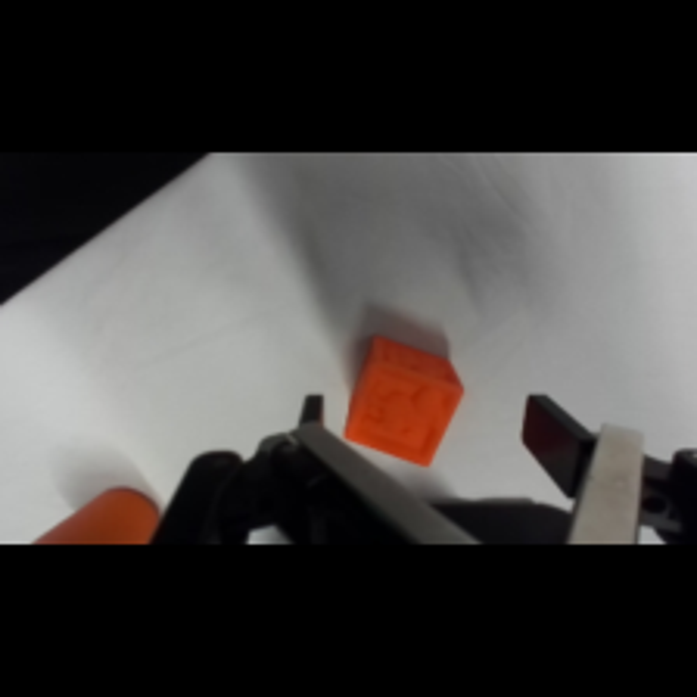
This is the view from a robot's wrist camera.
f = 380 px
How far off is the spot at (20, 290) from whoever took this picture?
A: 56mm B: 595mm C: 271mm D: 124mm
C
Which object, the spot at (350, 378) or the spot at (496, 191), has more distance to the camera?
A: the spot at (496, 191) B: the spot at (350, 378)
B
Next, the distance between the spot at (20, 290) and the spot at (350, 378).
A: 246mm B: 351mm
A
